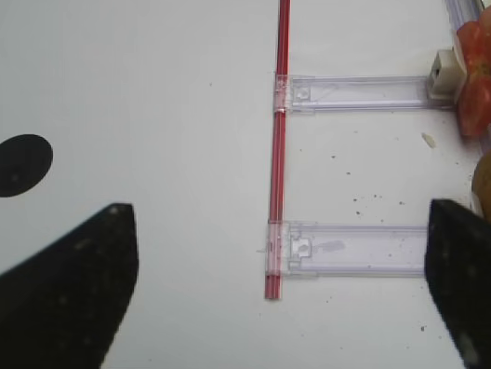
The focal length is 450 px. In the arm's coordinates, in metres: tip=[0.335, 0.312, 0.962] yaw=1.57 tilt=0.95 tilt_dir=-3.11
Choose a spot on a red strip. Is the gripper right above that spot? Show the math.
Red strip: at (276, 184)
Where the gripper would land: (292, 345)
Gap right in the picture ~ -0.009 m
Gap up in the picture ~ 0.115 m
Picture right, in the arm's axes = (cos(yaw), sin(yaw)) = (cos(1.57), sin(1.57)) = (0.001, 1.000)
Picture up, in the arm's axes = (-sin(yaw), cos(yaw)) = (-1.000, 0.001)
Move = gap right * picture right + gap up * picture up = -0.009 * (0.001, 1.000) + 0.115 * (-1.000, 0.001) = (-0.115, -0.009) m
Target = tip + move = (0.335, 0.312) + (-0.115, -0.009) = (0.220, 0.303) m
Length of the move = sqrt((-0.115)**2 + (-0.009)**2) = 0.115 m
Lined up (within 0.02 m)? 0.115 >= 0.02, so no
